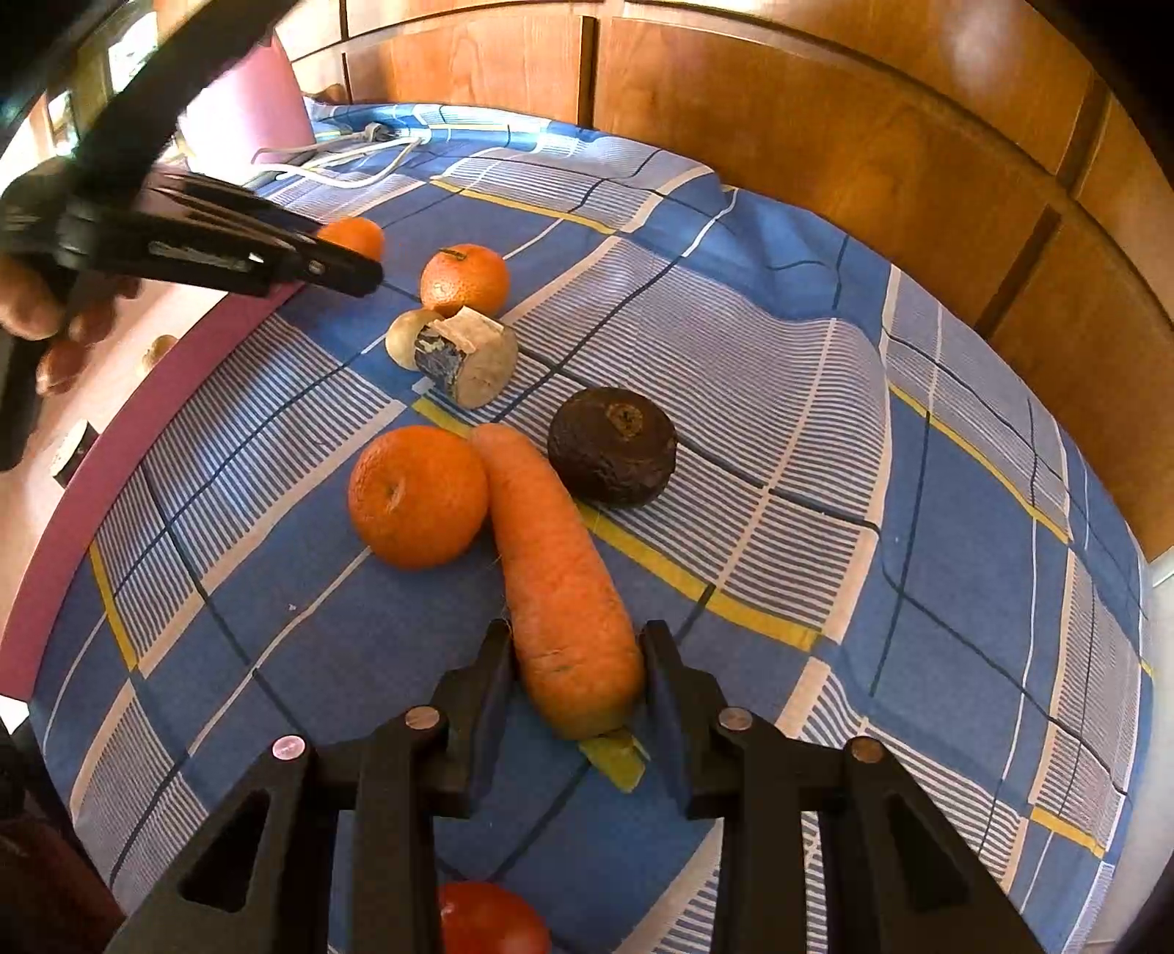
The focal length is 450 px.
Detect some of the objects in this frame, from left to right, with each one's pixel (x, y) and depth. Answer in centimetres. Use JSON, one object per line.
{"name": "cut vegetable piece", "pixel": [400, 339], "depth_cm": 15.5}
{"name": "cut vegetable piece", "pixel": [472, 357], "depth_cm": 14.3}
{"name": "dark brown avocado", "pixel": [613, 446], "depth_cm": 13.5}
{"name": "cut vegetable piece", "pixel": [617, 754], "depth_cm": 10.1}

